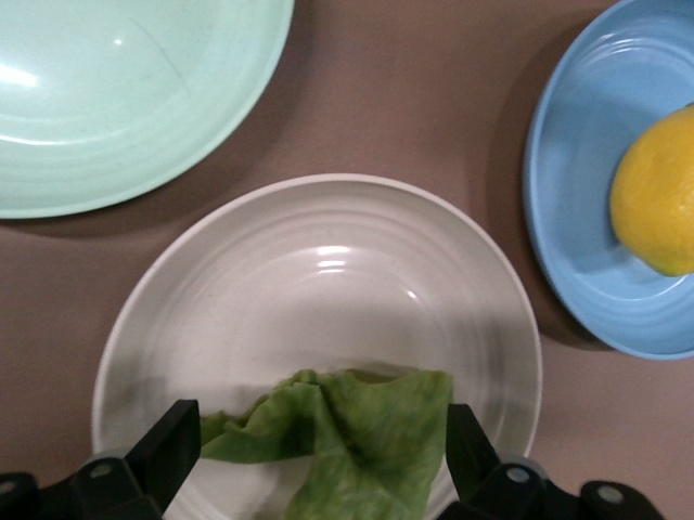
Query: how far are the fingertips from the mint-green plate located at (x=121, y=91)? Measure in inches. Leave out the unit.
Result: 6.0
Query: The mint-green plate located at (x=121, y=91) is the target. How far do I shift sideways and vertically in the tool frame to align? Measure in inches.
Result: 3.1 to the left / 5.1 up
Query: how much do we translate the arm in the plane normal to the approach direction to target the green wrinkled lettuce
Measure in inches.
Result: 0.8 to the right / 0.5 down
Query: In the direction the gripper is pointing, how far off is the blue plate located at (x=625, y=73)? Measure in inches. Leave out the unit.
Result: 3.2
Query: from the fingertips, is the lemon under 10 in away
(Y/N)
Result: Y
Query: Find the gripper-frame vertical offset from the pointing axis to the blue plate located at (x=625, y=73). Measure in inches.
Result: 6.4 up
